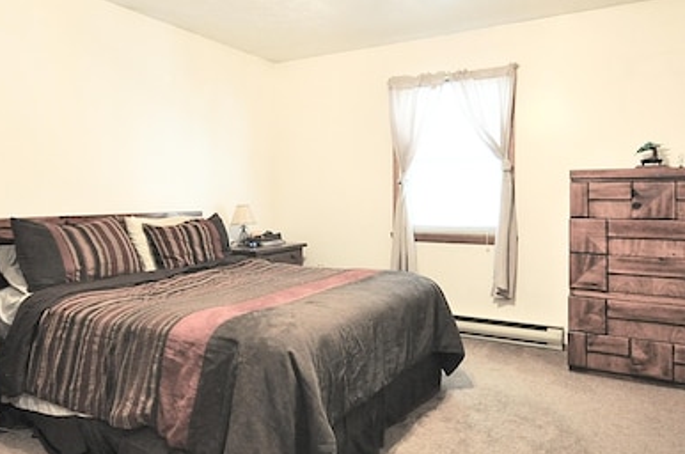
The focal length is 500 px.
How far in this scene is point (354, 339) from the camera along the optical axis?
2264mm

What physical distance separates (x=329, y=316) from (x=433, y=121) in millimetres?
2666

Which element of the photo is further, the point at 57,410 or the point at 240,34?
the point at 240,34

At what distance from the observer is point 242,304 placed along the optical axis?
8.01 ft

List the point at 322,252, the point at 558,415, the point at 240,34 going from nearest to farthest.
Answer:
the point at 558,415
the point at 240,34
the point at 322,252

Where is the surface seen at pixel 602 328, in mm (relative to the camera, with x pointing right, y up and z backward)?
(1727, -669, -3284)

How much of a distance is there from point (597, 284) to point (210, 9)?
3.40m

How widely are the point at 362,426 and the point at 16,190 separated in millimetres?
2550

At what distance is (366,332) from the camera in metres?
2.36

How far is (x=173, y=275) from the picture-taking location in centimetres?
327

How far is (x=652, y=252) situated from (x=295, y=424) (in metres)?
2.54

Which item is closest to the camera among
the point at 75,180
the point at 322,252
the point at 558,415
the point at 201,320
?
the point at 201,320

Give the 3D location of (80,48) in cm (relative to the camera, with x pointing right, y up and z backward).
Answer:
(-180, 124, -354)

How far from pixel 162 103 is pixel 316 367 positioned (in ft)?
9.67

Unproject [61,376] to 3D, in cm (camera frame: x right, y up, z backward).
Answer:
(-130, -69, -250)

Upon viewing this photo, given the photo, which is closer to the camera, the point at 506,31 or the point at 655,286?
the point at 655,286

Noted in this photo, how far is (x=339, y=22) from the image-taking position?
157 inches

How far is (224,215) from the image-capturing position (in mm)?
4781

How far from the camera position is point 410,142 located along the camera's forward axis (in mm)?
4465

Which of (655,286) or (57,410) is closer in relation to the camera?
(57,410)

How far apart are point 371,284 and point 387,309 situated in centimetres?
30

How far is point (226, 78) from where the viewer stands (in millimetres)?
4702

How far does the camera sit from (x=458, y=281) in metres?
4.36
